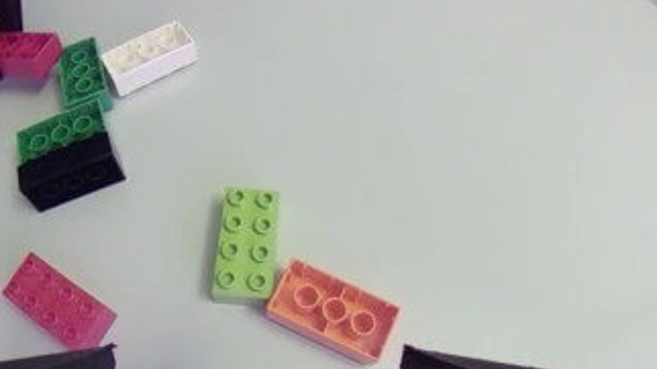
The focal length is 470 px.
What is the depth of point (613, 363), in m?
0.234
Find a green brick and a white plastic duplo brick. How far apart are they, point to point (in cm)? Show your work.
Green brick: at (247, 229), depth: about 25.2 cm
White plastic duplo brick: at (143, 60), depth: about 30.8 cm
Gap in the image plane: about 14.5 cm
Depth gap = 30.8 - 25.2 = 5.6 cm
Straight-line distance = sqrt(gap in the image plane^2 + depth gap^2) = sqrt(14.5^2 + 5.6^2) = 15.5 cm
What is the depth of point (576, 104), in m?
0.316
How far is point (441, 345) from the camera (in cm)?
24.4
